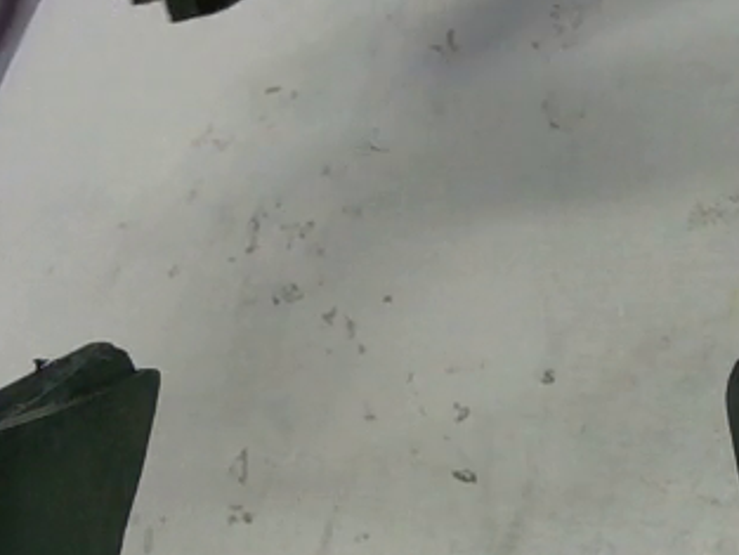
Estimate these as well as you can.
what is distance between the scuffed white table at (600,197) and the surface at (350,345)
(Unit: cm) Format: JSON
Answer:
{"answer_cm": 12.3}
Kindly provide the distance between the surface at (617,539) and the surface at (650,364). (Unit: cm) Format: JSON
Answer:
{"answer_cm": 5.5}
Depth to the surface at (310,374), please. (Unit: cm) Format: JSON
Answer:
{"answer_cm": 43.5}
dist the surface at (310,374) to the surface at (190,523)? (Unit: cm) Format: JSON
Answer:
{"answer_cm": 8.3}
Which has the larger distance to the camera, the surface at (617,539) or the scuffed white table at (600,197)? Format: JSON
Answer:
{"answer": "scuffed white table at (600,197)"}
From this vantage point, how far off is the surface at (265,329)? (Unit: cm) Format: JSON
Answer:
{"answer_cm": 46.9}
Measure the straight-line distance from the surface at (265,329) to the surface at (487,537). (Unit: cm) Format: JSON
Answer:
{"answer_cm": 16.9}
